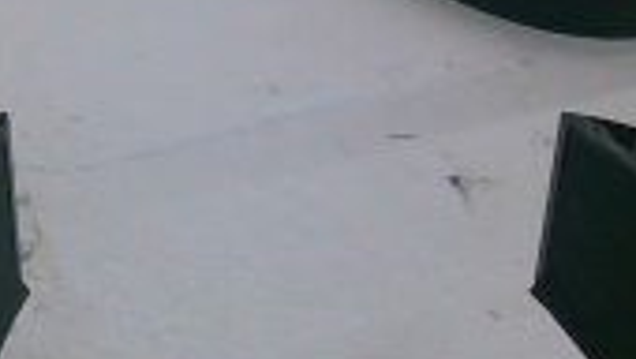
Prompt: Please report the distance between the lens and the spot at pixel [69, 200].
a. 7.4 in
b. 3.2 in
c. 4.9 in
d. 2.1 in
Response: a.

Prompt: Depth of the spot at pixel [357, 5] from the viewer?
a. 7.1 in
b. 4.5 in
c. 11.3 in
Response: c.

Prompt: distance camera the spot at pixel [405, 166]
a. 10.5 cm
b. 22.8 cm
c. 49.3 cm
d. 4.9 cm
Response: b.

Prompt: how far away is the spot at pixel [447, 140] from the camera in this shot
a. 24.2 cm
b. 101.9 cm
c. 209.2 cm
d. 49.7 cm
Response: a.

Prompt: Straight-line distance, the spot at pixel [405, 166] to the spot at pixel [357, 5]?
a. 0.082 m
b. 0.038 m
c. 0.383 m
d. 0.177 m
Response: a.

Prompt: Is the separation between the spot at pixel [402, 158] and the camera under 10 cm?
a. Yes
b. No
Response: b.

